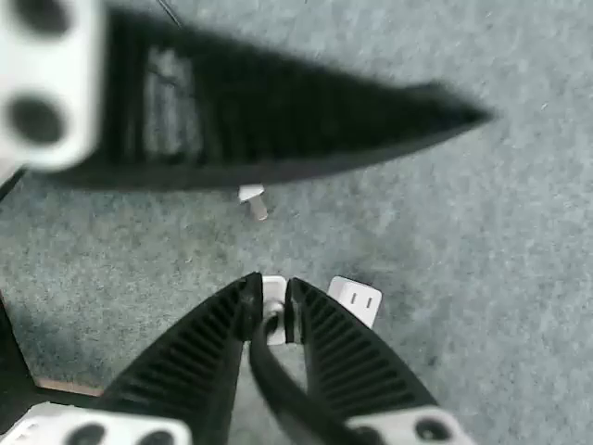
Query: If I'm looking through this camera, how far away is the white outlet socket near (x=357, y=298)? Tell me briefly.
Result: Estimated at 264 mm.
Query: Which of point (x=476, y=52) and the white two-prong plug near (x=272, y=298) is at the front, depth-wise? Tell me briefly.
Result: The white two-prong plug near (x=272, y=298) is in front.
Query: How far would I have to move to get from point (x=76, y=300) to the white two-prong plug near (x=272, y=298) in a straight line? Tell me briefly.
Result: Best guess: 175 mm.
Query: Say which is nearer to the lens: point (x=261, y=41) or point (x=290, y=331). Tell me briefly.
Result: That would be point (x=290, y=331).
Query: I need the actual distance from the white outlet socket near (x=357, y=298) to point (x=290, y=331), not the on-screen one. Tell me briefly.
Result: About 144 mm.
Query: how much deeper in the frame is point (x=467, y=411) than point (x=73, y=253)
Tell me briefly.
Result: Point (x=467, y=411) is 68 mm farther back.
